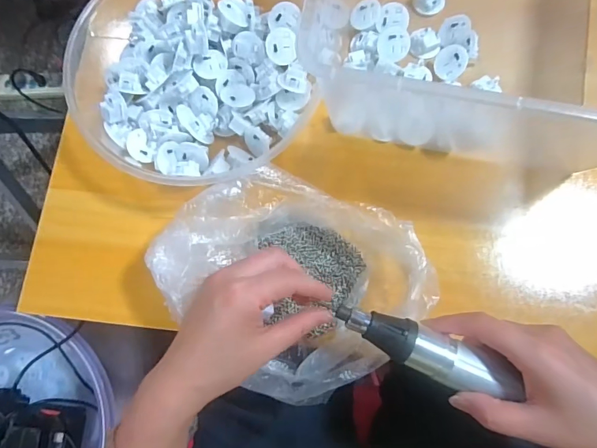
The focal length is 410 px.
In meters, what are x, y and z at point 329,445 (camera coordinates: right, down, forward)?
(0.033, 0.239, 0.442)

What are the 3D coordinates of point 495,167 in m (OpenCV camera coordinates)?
(0.196, -0.057, 0.408)

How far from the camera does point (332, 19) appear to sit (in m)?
0.444

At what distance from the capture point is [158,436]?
0.859 ft

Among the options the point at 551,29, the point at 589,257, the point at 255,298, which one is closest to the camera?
the point at 255,298

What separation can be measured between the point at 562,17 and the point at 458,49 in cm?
14.9

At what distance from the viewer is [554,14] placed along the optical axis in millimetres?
457

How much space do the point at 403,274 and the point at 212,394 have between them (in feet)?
0.632

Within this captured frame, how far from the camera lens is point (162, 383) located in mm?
266

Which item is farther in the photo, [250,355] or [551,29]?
[551,29]

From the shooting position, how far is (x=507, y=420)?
264 millimetres

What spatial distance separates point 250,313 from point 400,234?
0.540 ft

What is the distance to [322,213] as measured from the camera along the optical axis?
0.363 meters

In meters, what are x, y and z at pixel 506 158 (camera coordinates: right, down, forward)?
(0.205, -0.065, 0.406)

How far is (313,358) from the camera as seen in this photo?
33.4 cm

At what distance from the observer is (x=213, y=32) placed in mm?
410

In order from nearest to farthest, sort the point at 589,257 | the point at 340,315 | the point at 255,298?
1. the point at 255,298
2. the point at 340,315
3. the point at 589,257

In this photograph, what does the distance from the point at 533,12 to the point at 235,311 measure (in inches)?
18.43

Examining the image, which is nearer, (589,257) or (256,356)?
(256,356)

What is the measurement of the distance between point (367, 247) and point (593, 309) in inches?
8.61

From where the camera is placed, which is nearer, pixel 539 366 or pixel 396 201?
pixel 539 366

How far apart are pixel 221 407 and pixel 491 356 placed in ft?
0.852

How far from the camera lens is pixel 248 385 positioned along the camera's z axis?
0.323 m
